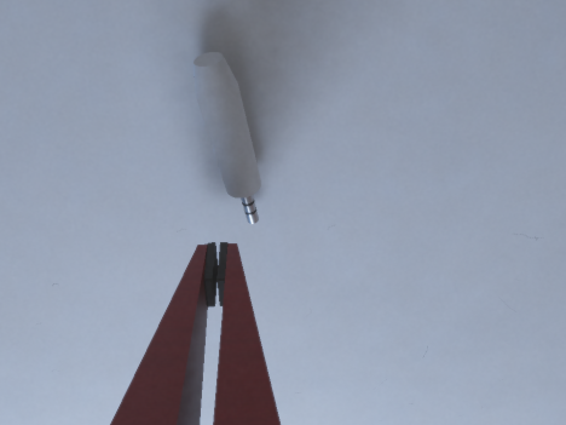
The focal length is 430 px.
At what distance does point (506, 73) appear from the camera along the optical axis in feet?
0.35

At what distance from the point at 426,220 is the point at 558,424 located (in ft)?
0.86

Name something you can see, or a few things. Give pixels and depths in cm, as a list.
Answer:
- plug (227, 128): 9.7 cm

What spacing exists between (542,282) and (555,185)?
0.185 feet

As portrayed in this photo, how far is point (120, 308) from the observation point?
159 millimetres

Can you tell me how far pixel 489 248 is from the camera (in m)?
0.15

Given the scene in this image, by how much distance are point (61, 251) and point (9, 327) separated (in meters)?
0.05

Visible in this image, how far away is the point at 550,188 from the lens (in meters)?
0.14

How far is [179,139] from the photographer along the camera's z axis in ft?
0.36

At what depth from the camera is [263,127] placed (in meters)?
0.11

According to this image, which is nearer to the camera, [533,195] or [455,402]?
[533,195]

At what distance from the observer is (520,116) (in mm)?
115

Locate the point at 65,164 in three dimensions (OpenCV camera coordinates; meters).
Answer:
(-0.057, -0.013, 0.111)

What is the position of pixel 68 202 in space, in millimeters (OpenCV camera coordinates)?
(-61, -3, 120)

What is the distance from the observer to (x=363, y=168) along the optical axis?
4.82 inches

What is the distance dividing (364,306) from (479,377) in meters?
0.11
